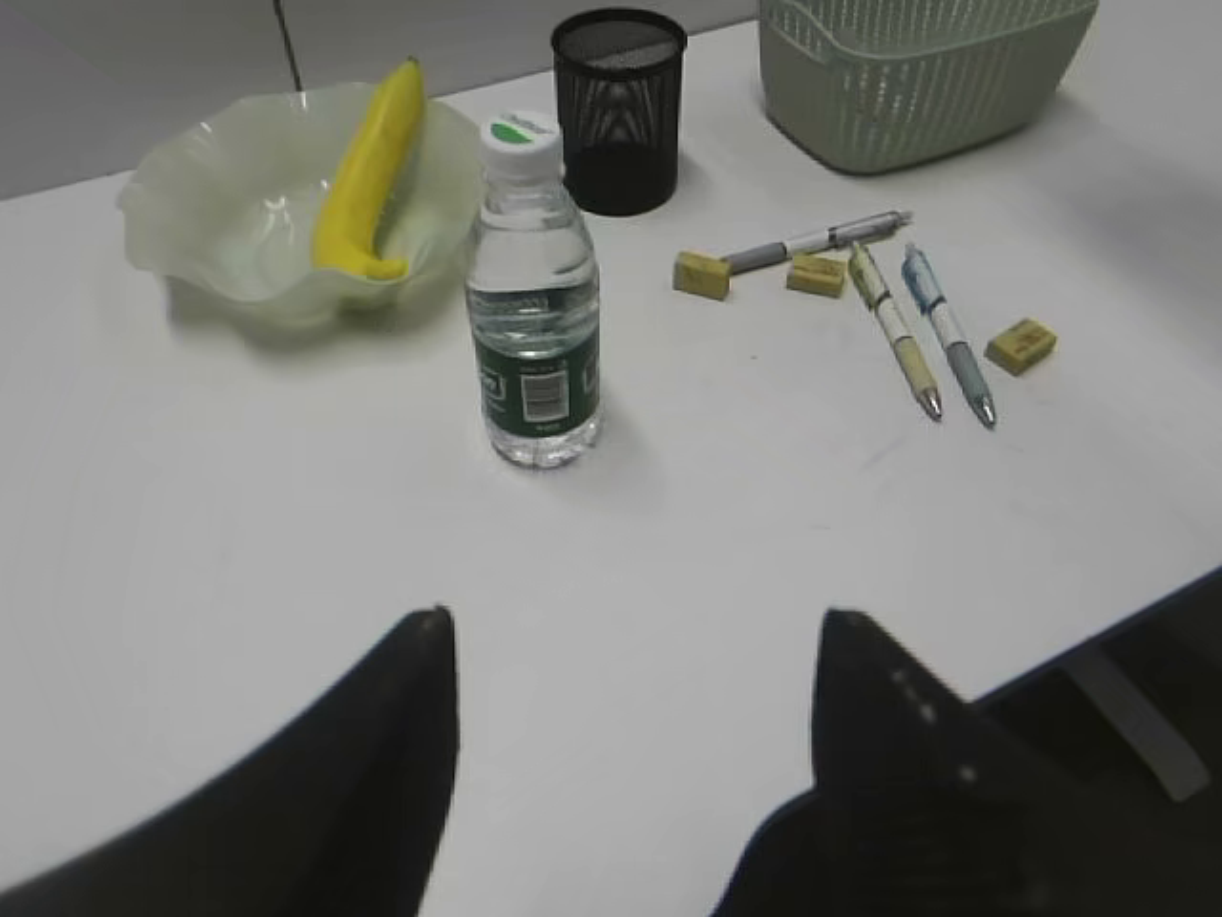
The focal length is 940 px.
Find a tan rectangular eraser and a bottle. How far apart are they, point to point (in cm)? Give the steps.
Tan rectangular eraser: pixel (701, 276), depth ~ 53.7 cm
Bottle: pixel (531, 281), depth ~ 37.9 cm
Gap in the image plane ~ 8.8 cm
Depth gap = 53.7 - 37.9 = 15.8 cm
Total distance = sqrt(gap in the image plane**2 + depth gap**2) = sqrt(8.8**2 + 15.8**2) = 18.1 cm
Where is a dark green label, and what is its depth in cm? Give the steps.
Pixel: (537, 400)
Edges: (483, 391), (599, 382)
Apparent size = sqrt((599 - 483)**2 + (391 - 382)**2) = 116 px
Actual size ~ 5.3 cm
Distance from the camera = focal length * actual size / apparent size = 940 * 5.3 / 116 = 42.9 cm
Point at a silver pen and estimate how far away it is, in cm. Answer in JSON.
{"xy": [919, 276], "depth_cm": 54.5}
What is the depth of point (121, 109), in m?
0.630
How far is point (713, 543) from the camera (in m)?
0.430
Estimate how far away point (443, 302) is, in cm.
55.1
